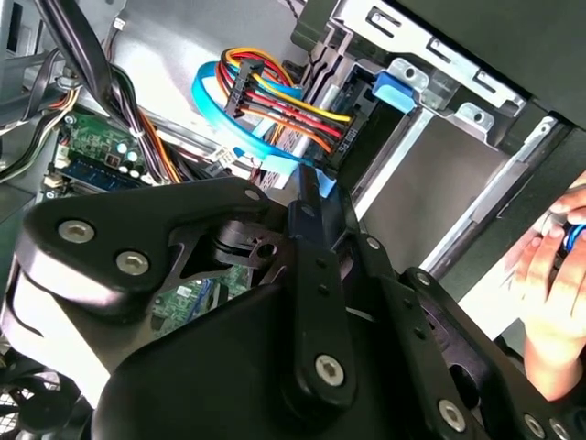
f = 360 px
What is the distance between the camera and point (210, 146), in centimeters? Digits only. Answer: 30.7
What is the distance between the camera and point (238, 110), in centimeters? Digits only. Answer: 15.3
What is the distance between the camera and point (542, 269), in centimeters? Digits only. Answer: 35.3
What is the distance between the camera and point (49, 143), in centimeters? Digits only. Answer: 29.2
